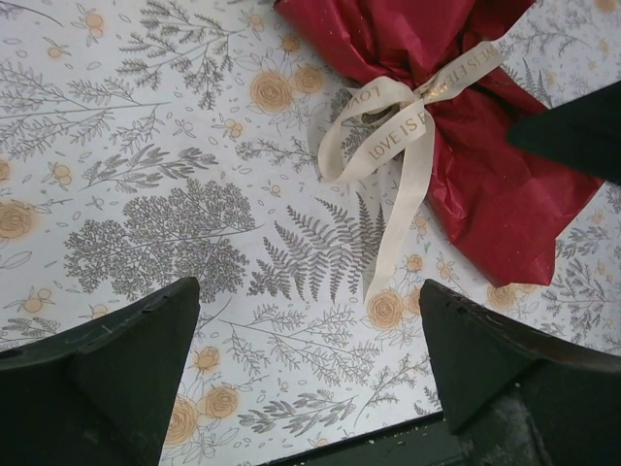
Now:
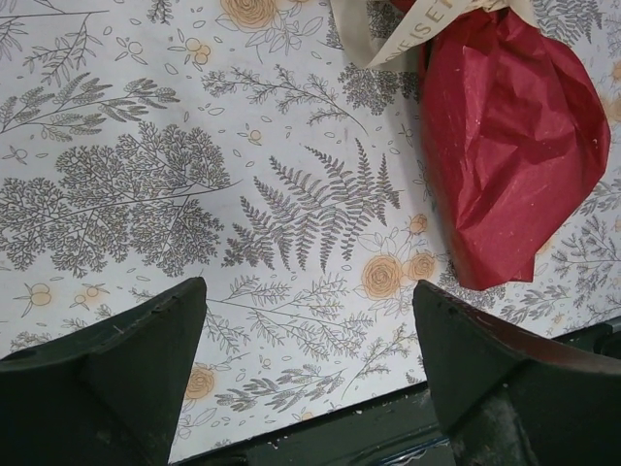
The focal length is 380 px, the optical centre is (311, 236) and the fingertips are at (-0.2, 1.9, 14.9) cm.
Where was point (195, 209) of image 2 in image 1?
[227, 246]
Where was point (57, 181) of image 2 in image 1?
[123, 222]
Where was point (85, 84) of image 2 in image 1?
[150, 152]
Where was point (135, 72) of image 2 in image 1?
[186, 143]
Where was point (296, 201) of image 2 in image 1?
[308, 241]
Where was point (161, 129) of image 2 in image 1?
[203, 184]
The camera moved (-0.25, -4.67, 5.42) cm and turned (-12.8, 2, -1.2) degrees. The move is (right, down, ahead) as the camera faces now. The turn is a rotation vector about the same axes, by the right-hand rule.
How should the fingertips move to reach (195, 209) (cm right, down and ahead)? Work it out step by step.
Match in image 1: (227, 246)
Lens distortion: small
Without the rotation = (227, 246) rotated by (12.8, -2, 1.2) degrees = (212, 158)
Shift in y = 158 - 209 = -51 px
Pixels from centre = 158 - 236 = -78 px
Depth = (focal length · move down - pixels from centre · move ahead) / shift = (380 · (-4.67) - (-78) · 5.42) / (-51) = (-1774.6 - (-422.76)) / (-51) = -1351.84 / (-51) = 26.5 cm
Right of the camera = (x - centre x) · depth / focal length = (195 - 311) · 26.5 / 380 = -8.1 cm
Down from the camera = (y - centre y) · depth / focal length = (209 - 236) · 26.5 / 380 = -1.9 cm
From the fingertips = (right, down, depth) - fingertips = (-8.1, -1.9, 26.5) - (-0.2, 1.9, 14.9) = (-7.9, -3.8, 11.6) cm
Would the fingertips close on that exact spot? no
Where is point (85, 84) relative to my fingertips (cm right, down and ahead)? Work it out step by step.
Match in image 1: (150, 152)
Lens distortion: small
Without the rotation = (150, 152) rotated by (12.8, -2, 1.2) degrees = (123, 50)
Shift in x = 123 - 85 = 38 px
Pixels from centre = 123 - 311 = -188 px
Depth = (focal length · move right - pixels from centre · move ahead) / shift = (380 · (-0.25) - (-188) · 5.42) / 38 = (-95 - (-1018.96)) / 38 = 923.96 / 38 = 24.3 cm
Right of the camera ≈ -14.7 cm
Down from the camera ≈ -9.8 cm
From the fingertips = (right, down, depth) - fingertips = (-14.7, -9.8, 24.3) - (-0.2, 1.9, 14.9) = (-14.5, -11.7, 9.4) cm
Would the fingertips close on that exact spot? no
